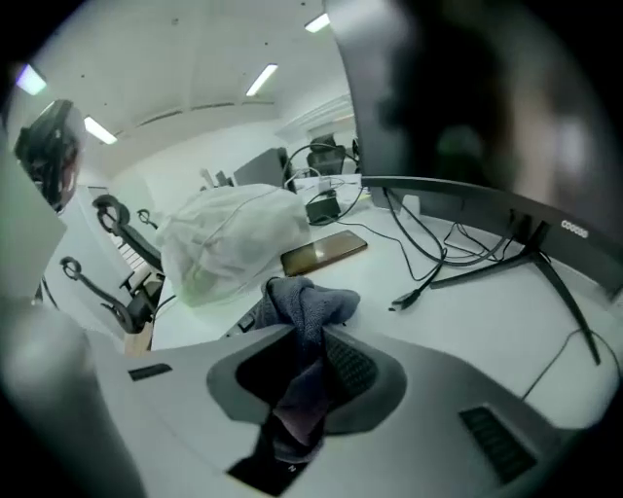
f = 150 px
Which of the two, the cloth at (310,309) or pixel (203,204), is further from the camera? Tell me briefly.
Pixel (203,204), by depth.
Please verify whether the lens is less than 6.8m from pixel (280,140).
yes
Roughly how far is the cloth at (310,309) from pixel (180,245) in the actual scene, in m? Tell me briefly.
roughly 0.245m
Hey, which is nearer the camera, pixel (260,173) or pixel (228,284)? Tell me briefly.
Pixel (228,284) sits closer.
Could you estimate how far pixel (364,249) is from the camera, in m? Tell me briefly.
It's about 0.250m away.
Would you say pixel (180,245) lies more than 0.082m from where the camera is?
yes
Looking at this photo, what's the depth of pixel (228,164), in m? Tell me briefly.
Somewhere near 3.161m.
